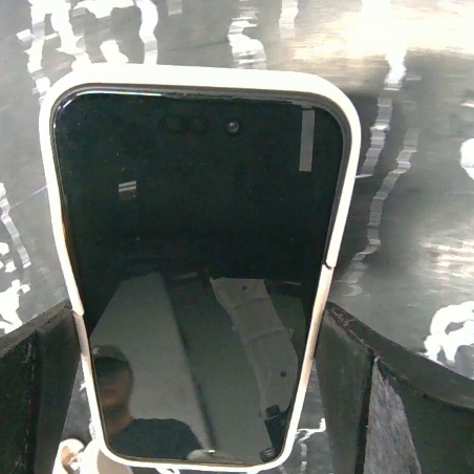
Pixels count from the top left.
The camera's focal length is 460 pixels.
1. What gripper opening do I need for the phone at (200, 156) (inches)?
Looks like 2.9 in.
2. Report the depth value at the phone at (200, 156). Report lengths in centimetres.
I'd estimate 10.7 cm.
